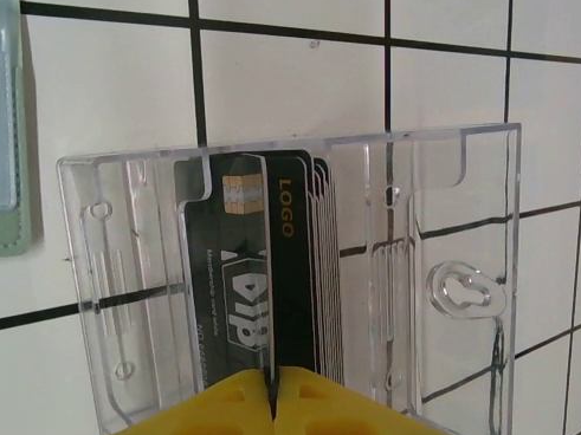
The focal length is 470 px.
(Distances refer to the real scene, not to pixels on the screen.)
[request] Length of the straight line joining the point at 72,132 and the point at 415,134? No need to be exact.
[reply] The point at 72,132 and the point at 415,134 are 0.17 metres apart.
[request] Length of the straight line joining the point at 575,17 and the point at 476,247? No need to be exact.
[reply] The point at 575,17 and the point at 476,247 are 0.17 metres apart.
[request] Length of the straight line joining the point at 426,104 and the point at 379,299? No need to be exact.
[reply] The point at 426,104 and the point at 379,299 are 0.10 metres apart.
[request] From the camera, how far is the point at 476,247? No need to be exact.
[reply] The point at 476,247 lies at roughly 0.29 metres from the camera.
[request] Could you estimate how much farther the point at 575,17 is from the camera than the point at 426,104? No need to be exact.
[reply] The distance from the camera to the point at 575,17 exceeds that to the point at 426,104 by 0.07 metres.
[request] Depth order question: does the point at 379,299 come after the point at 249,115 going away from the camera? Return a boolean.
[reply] True
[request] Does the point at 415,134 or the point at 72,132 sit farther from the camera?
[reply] Between the point at 415,134 and the point at 72,132, the greater distance from the camera belongs to the point at 415,134.
